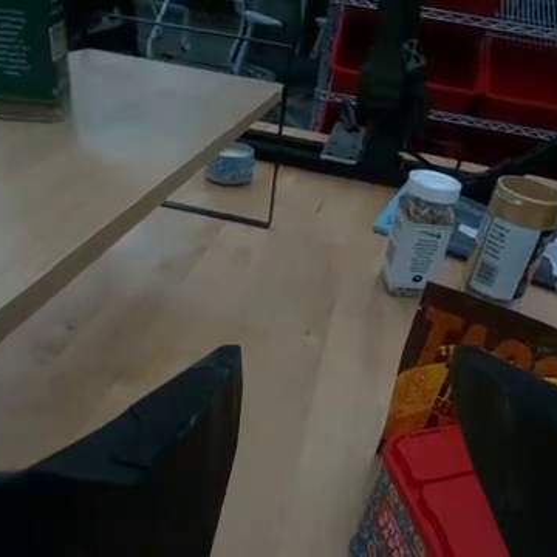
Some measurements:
If a horizontal line swept up the image from its bottom edge, which would it touch first, the jar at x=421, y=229 or the brown packet at x=457, y=319?

the brown packet

If only the right half of the picture were blacked out, would the jar be mostly blacked out too?

yes

Moving at the same steady speed straight from the camera, which could the gripper reach last, the jar or the brown packet at x=457, y=319?

the jar

